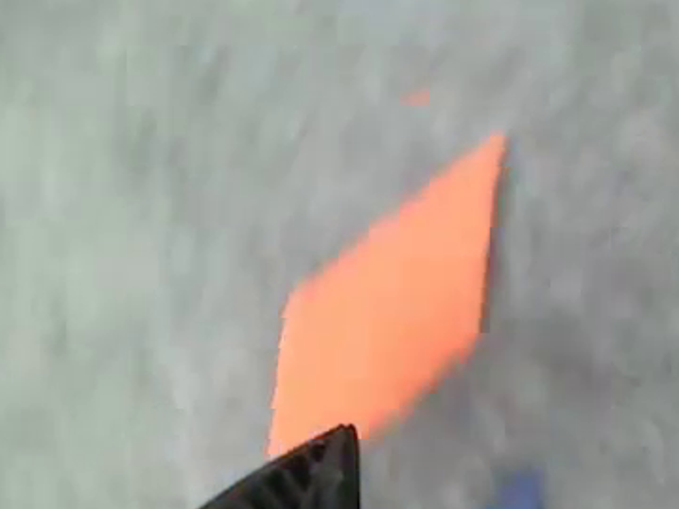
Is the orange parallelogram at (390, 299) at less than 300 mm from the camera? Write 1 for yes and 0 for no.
1

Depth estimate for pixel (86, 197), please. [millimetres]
159 mm

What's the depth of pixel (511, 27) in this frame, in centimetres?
16.2 cm

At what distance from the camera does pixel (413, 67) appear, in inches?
6.3 in

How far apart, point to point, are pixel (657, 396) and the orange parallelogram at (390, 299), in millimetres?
56 mm

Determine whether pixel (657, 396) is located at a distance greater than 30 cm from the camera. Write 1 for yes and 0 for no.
0

